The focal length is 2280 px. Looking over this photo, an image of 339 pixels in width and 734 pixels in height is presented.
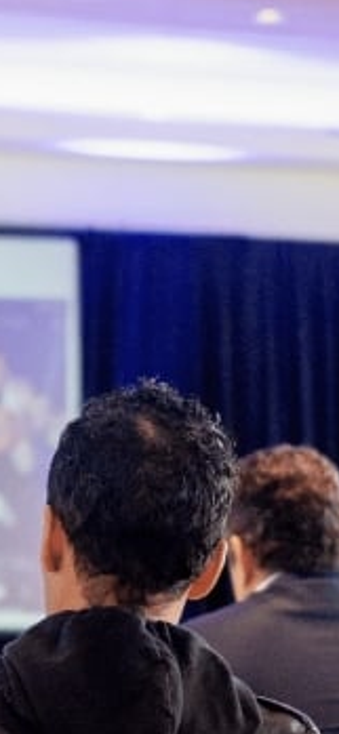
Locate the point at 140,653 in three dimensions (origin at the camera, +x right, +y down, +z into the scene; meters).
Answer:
(-0.02, 0.23, 1.81)

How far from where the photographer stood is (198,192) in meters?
8.84

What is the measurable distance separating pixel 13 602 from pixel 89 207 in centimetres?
156

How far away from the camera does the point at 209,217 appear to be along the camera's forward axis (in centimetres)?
920

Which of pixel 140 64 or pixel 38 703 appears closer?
pixel 38 703

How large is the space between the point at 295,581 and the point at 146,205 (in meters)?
5.27

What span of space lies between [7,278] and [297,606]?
5.31 meters

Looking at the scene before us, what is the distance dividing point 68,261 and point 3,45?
5.47ft

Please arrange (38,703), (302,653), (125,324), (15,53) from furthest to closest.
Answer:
(125,324) > (15,53) > (302,653) > (38,703)

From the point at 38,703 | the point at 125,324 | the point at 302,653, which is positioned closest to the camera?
the point at 38,703

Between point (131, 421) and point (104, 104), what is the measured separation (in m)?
5.98

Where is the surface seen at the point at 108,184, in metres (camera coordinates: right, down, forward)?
(-0.23, -0.69, 8.68)

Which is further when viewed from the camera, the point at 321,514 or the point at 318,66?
the point at 318,66

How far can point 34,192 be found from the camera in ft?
28.5

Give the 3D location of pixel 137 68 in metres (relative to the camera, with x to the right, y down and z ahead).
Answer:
(-0.11, -1.00, 7.76)

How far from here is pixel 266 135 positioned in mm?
8175

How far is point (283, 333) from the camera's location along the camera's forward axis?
967 centimetres

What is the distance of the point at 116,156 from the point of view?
848 cm

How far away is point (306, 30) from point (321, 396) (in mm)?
2795

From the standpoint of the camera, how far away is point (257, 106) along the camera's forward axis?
809 cm

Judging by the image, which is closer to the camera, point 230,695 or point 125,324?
point 230,695

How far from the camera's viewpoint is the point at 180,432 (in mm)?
2065

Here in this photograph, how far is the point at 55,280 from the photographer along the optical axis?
9.01 meters
